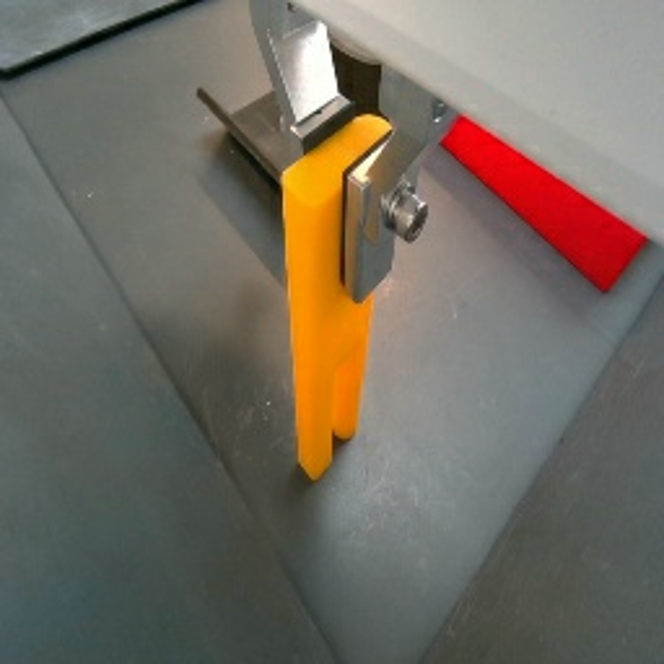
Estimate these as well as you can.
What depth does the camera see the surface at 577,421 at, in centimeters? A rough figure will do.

Maybe 24 centimeters.

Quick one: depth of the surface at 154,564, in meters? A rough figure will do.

Roughly 0.16 meters.

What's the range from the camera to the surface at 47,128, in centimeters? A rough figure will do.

Somewhere near 35 centimeters.

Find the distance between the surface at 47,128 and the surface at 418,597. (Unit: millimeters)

They're about 404 millimeters apart.

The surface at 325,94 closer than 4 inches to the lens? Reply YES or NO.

NO

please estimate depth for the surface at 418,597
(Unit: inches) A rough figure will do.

Roughly 8 inches from the viewpoint.

